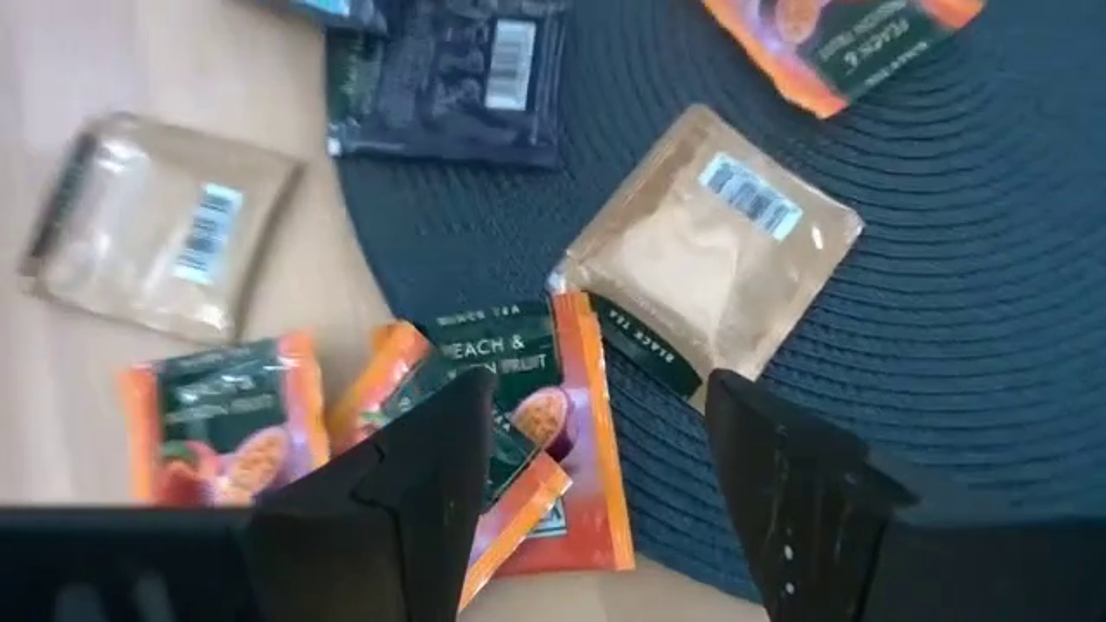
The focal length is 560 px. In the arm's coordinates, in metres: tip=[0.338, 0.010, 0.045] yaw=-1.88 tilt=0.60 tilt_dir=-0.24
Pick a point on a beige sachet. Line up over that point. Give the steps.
Beige sachet: at (718, 260)
Spot straight below the gripper: (598, 417)
Offset right in the image ≈ 0.036 m
Offset up in the image ≈ 0.045 m
Image right, in the arm's axes = (cos(yaw), sin(yaw)) = (cos(-1.88), sin(-1.88)) = (-0.304, -0.953)
Image up, in the arm's axes = (-sin(yaw), cos(yaw)) = (0.953, -0.304)
Move = offset right × image right + offset up × image up = 0.036 × (-0.304, -0.953) + 0.045 × (0.953, -0.304) = (0.032, -0.048) m
Target = tip + move = (0.338, 0.010) + (0.032, -0.048) = (0.370, -0.038) m
Length of the move = √(0.032² + (-0.048)²) = 0.058 m
Lined up to begin with (within 0.02 m)? 0.058 ≥ 0.02, so no
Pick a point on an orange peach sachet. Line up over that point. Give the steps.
Orange peach sachet: at (517, 389)
Spot straight below the gripper: (598, 417)
Offset right in the image ≈ -0.022 m
Offset up in the image ≈ 0.008 m
Image right, in the arm's axes = (cos(yaw), sin(yaw)) = (cos(-1.88), sin(-1.88)) = (-0.304, -0.953)
Image up, in the arm's axes = (-sin(yaw), cos(yaw)) = (0.953, -0.304)
Move = offset right × image right + offset up × image up = -0.022 × (-0.304, -0.953) + 0.008 × (0.953, -0.304) = (0.014, 0.019) m
Target = tip + move = (0.338, 0.010) + (0.014, 0.019) = (0.352, 0.029) m
Length of the move = √(0.014² + 0.019²) = 0.024 m
Lined up to begin with (within 0.02 m)? 0.024 ≥ 0.02, so no
